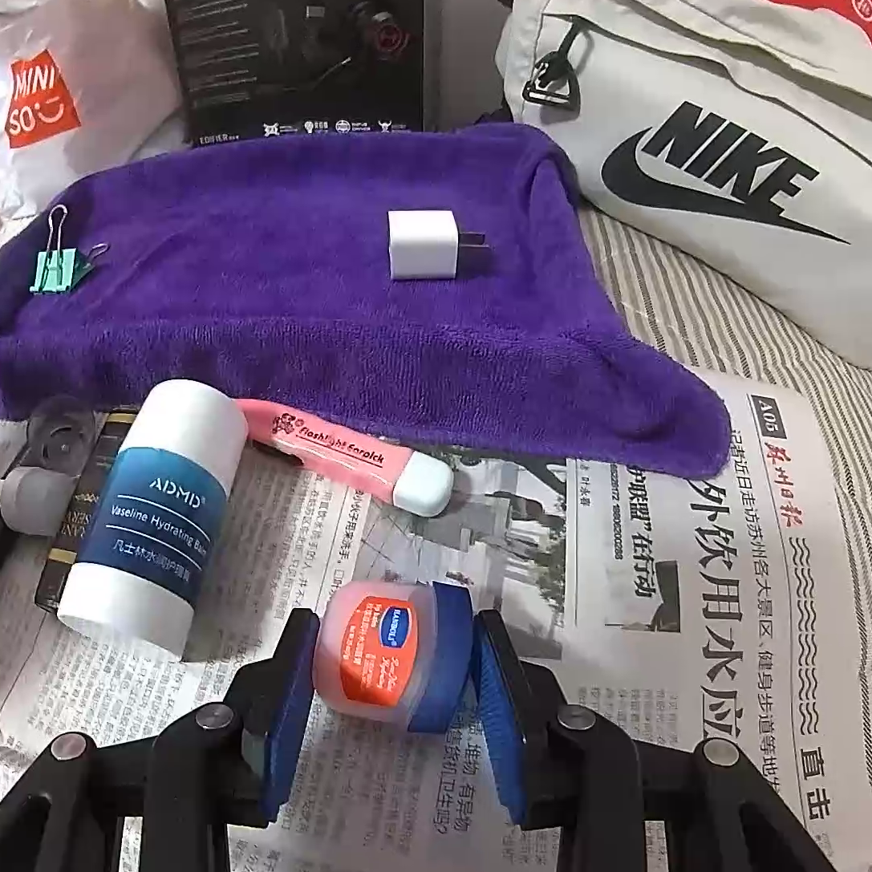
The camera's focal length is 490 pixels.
Perspective aside, which is smaller, the cylinder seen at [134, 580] or the red-orange label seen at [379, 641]? The red-orange label.
Compared with the cylinder, which side is the red-orange label on in the image, left or right? Right.
